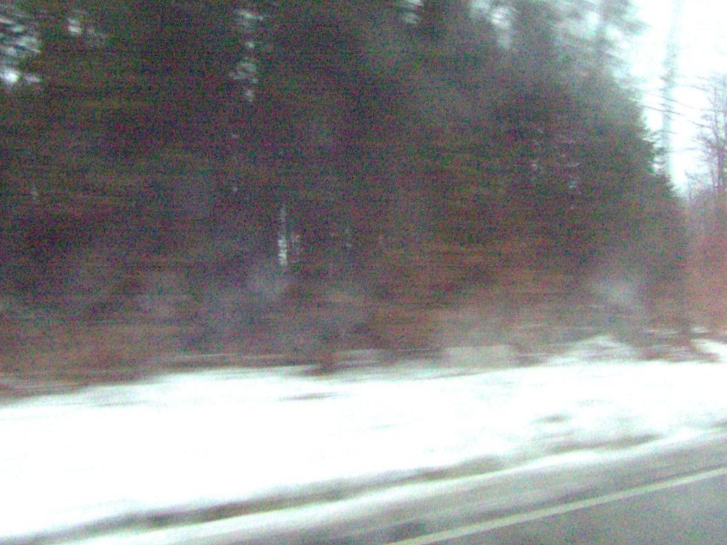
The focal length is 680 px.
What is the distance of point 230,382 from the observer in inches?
325

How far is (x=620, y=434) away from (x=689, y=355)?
890 cm

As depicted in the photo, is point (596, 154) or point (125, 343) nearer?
point (125, 343)

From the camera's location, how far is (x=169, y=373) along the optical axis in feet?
30.9

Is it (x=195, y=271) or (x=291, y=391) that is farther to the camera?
(x=195, y=271)

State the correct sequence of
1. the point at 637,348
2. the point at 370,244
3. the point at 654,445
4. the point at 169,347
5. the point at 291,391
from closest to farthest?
the point at 654,445 → the point at 291,391 → the point at 169,347 → the point at 370,244 → the point at 637,348

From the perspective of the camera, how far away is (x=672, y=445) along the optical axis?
7197 mm

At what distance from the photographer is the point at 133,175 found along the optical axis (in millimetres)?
10225

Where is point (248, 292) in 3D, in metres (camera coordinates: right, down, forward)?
(-2.51, 0.42, 14.48)

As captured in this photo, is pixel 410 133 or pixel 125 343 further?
pixel 410 133

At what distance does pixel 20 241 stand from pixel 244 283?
10.3m

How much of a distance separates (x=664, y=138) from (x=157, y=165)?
16.1m

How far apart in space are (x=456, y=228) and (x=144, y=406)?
10647 millimetres

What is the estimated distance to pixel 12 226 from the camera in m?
18.2

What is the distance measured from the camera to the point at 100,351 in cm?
854

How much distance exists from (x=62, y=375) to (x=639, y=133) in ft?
48.7

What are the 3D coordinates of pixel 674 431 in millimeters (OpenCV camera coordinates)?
(3781, 1893, 8794)

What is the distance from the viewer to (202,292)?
10.6 metres

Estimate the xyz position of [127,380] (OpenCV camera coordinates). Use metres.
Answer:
(-3.04, 1.34, 8.40)

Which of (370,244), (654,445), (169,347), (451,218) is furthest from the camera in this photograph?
(451,218)

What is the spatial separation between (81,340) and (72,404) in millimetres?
1673

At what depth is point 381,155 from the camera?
11.0 m

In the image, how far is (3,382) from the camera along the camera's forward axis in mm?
7168
